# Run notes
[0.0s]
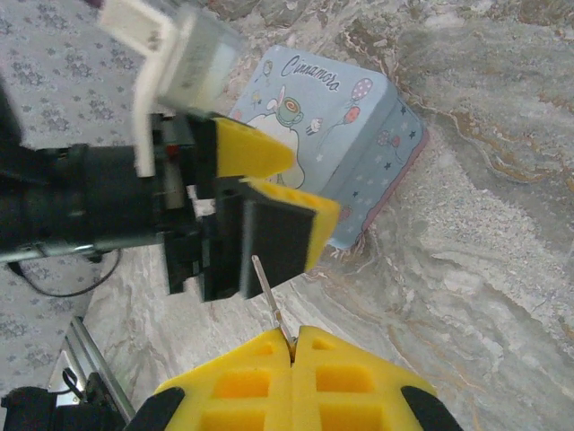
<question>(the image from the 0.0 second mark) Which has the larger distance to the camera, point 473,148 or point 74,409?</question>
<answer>point 74,409</answer>
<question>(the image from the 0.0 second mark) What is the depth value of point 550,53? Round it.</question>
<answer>roughly 24 cm</answer>
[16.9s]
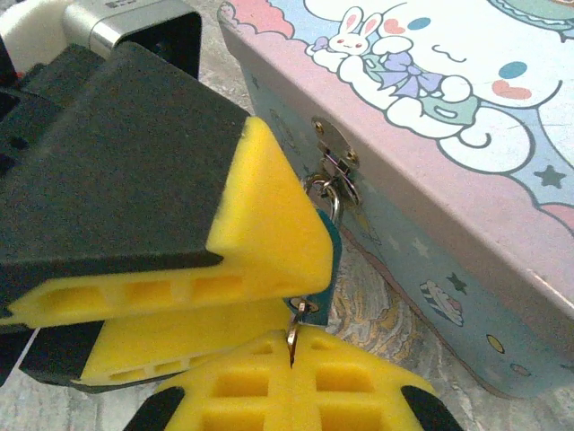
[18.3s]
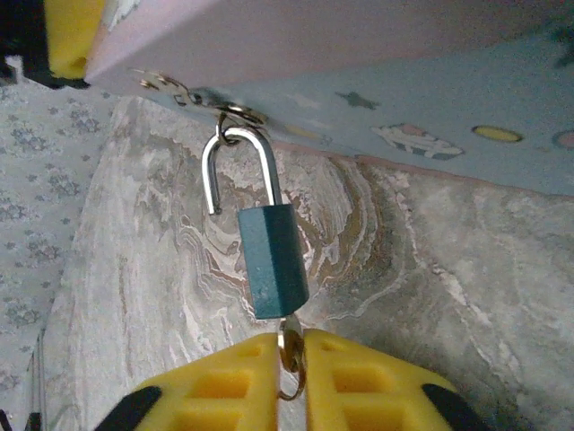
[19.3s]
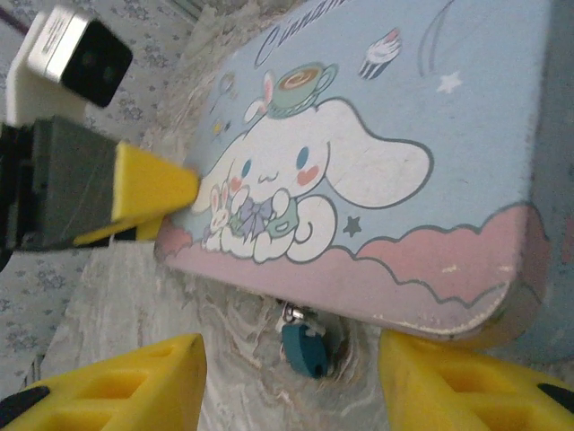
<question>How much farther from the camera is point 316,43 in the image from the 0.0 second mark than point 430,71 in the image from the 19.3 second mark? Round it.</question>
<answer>34 cm</answer>
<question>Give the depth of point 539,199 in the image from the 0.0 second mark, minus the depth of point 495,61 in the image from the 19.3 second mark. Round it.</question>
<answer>14 cm</answer>
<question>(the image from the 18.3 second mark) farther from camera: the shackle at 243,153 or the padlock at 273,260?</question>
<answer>the shackle</answer>
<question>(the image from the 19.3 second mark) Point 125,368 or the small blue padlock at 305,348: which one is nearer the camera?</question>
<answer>point 125,368</answer>
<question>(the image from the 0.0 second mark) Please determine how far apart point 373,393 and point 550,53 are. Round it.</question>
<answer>roughly 28 cm</answer>
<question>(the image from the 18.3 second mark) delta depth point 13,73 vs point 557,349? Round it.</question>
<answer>roughly 12 cm</answer>
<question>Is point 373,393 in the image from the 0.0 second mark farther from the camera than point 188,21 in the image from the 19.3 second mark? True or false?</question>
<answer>false</answer>
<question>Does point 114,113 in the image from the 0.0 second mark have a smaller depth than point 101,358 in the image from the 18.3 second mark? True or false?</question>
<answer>false</answer>
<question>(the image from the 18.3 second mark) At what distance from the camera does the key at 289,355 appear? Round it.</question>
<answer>roughly 8 cm</answer>
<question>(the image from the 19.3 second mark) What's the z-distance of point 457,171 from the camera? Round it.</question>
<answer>roughly 7 cm</answer>
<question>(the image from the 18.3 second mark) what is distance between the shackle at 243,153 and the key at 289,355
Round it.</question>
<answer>roughly 12 cm</answer>
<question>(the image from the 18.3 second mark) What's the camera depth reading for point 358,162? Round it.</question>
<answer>roughly 12 cm</answer>
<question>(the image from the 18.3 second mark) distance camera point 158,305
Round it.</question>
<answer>roughly 22 cm</answer>
